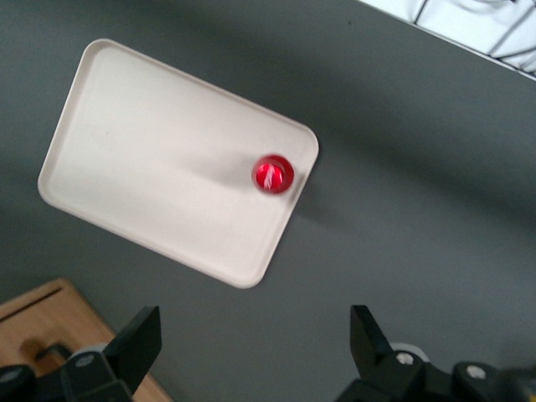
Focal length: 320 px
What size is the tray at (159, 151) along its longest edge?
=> 0.386 metres
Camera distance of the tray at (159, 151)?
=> 0.496 metres
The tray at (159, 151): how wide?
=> 0.273 metres
